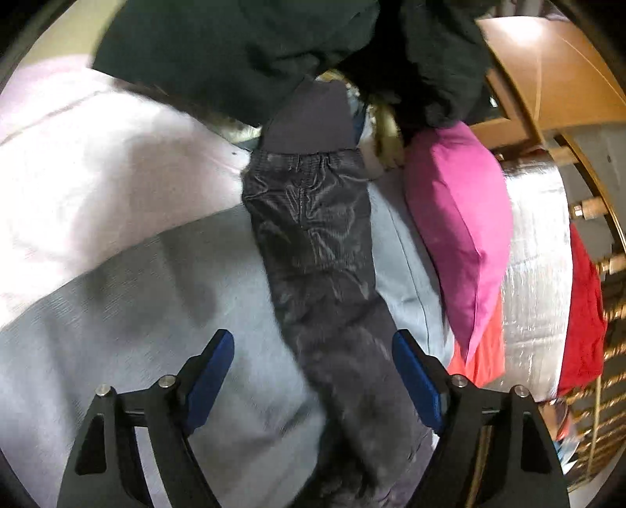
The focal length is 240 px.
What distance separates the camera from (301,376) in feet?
0.589

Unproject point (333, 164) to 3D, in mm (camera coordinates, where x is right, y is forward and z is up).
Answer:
(19, 199, 92)

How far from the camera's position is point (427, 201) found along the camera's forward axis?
22.8 centimetres

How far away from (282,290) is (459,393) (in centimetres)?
14.6

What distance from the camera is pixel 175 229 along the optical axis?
13.3 cm

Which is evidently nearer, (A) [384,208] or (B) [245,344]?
(B) [245,344]

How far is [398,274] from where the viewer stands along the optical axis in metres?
0.322

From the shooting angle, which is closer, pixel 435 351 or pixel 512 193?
pixel 435 351

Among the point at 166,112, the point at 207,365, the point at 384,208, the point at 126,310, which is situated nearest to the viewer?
the point at 207,365

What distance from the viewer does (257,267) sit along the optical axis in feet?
0.591

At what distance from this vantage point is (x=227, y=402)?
0.128m

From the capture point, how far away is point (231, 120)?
6.33 inches

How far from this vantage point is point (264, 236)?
0.614 feet

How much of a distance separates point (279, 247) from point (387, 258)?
176 millimetres

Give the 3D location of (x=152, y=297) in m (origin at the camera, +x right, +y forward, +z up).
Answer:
(-0.089, 0.114, -0.016)

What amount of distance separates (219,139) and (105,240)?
114 millimetres

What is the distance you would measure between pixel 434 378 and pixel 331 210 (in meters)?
0.162

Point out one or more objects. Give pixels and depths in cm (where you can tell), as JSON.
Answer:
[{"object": "pale pink sheet", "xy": [78, 176]}, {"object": "jacket", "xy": [321, 250], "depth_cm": 19.9}, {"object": "blanket", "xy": [137, 312], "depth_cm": 10.5}]
